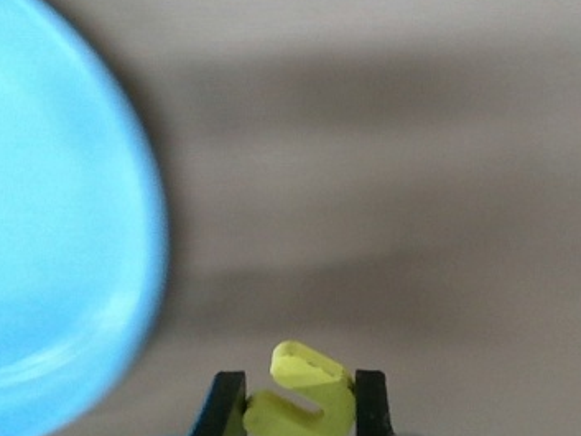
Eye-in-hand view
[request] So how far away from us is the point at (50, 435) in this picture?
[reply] Roughly 28.7 cm from the viewpoint.
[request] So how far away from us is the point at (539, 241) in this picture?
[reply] Roughly 23.9 cm from the viewpoint.
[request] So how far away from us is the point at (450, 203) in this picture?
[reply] Roughly 23.7 cm from the viewpoint.
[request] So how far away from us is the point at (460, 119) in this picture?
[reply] Roughly 22.7 cm from the viewpoint.
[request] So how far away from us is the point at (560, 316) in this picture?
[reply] Roughly 24.9 cm from the viewpoint.
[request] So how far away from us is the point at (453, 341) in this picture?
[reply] Roughly 25.7 cm from the viewpoint.
